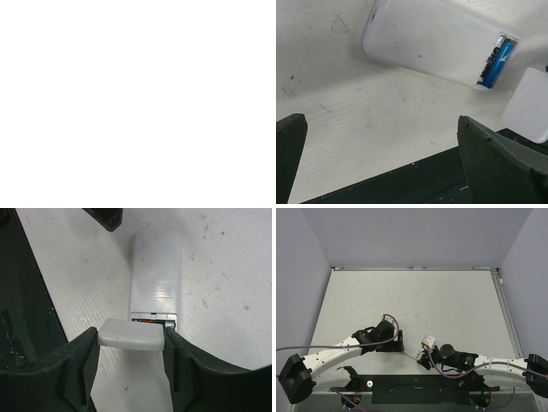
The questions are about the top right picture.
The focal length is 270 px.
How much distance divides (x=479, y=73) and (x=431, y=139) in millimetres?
80

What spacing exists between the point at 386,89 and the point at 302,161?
0.091m

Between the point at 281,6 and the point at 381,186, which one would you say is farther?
the point at 381,186

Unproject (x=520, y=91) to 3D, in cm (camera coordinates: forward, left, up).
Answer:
(20.9, -8.1, 0.8)

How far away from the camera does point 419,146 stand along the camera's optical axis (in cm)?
26.1

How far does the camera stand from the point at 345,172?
0.239 metres

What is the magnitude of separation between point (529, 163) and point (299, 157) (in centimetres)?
10.9

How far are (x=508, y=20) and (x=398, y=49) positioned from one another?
0.112 metres

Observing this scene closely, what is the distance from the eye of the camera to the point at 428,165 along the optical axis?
27.8cm

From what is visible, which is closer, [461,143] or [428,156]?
[461,143]

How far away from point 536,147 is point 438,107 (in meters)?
0.084

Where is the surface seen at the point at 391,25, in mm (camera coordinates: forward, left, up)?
(174, 14, 50)

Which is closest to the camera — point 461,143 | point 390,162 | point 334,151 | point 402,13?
point 461,143

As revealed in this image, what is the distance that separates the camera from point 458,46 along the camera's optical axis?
205 millimetres

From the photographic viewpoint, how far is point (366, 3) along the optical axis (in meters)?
0.179

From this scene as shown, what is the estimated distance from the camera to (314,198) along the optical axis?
23.9 cm

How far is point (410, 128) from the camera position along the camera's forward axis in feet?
0.807

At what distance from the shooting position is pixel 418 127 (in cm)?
24.9

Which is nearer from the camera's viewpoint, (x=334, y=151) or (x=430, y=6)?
(x=430, y=6)

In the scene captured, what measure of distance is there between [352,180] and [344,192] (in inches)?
0.60

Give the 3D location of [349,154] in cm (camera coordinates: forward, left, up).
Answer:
(23.2, 5.5, -4.6)

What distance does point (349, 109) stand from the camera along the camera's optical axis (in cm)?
21.1

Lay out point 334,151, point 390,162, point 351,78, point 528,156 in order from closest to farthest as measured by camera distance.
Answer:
1. point 528,156
2. point 351,78
3. point 334,151
4. point 390,162
